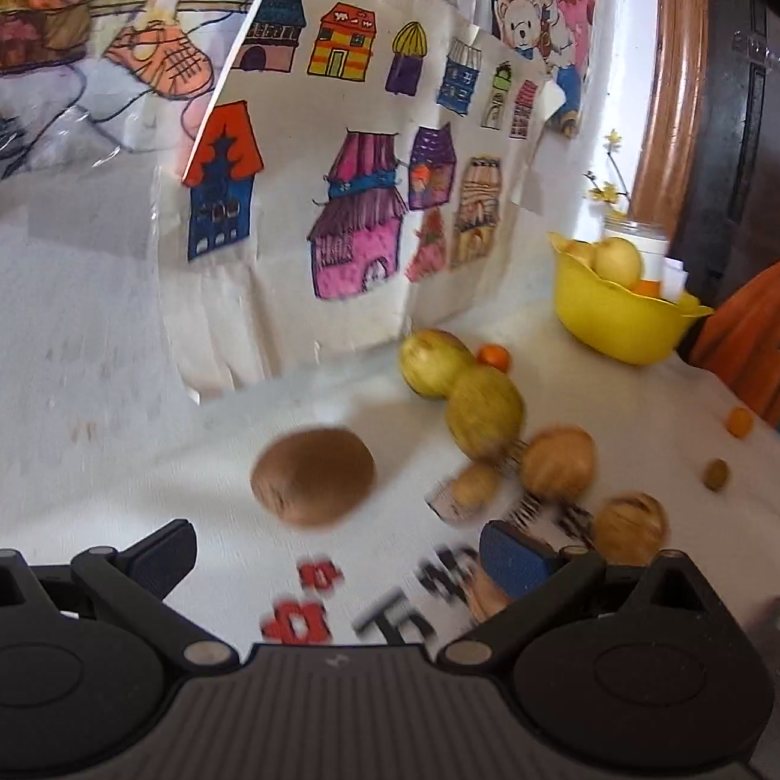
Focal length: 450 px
Prompt: If a person described the pale yellow fruit at (618,261) as being to the left of the brown kiwi at (311,475) here, did they make an error?
(A) no
(B) yes
Response: (B)

Prompt: If the two objects were actually the same size, which would look bigger in the image, the pale yellow fruit at (618,261) or the brown kiwi at (311,475)?
(A) the brown kiwi
(B) the pale yellow fruit
Response: (A)

Prompt: Which way should the yellow bowl at (635,329) slide to get farther from the centre of the photo, left or right?
(A) right
(B) left
Response: (A)

